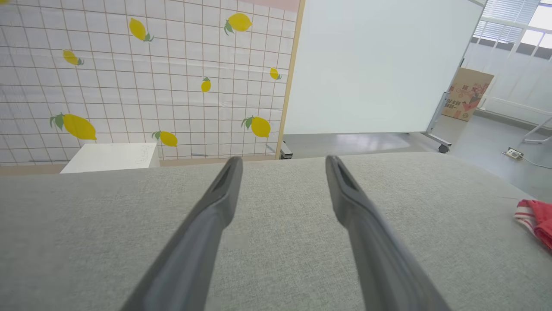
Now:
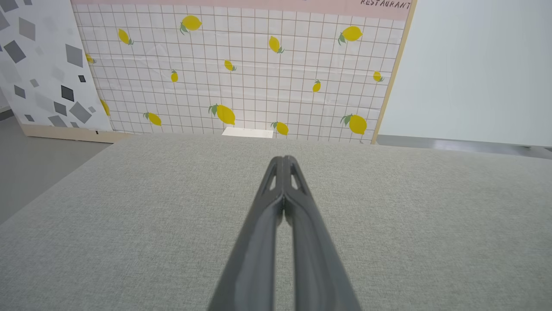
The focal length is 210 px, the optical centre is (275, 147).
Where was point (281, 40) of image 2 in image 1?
[147, 24]
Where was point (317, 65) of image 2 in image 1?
[202, 59]
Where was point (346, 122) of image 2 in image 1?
[247, 126]
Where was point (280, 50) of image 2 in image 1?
[148, 37]
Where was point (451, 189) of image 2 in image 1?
hidden
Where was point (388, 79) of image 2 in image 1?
[286, 76]
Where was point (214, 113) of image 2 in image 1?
[61, 126]
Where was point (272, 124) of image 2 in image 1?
[154, 135]
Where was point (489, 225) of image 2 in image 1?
hidden
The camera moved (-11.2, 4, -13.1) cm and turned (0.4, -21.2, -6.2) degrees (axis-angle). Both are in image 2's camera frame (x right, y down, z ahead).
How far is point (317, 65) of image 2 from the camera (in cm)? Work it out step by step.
In image 1: (202, 59)
Lens distortion: small
Corrected for the turn = (202, 59) rotated by (-0.4, 21.2, 6.2) degrees = (292, 62)
Shift in x = 292 - 317 = -25 px
Pixels from centre = 292 - 275 = 17 px
Depth = (focal length · move right - pixels from centre · move ahead) / shift = (210 · (-11.2) - 17 · (-13.1)) / (-25) = (-2352 - (-222.7)) / (-25) = -2129.3 / (-25) = 85.2 cm
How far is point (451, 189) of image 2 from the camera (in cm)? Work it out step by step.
In image 1: hidden, so can't triangulate
Depth ≈ 31.1 cm
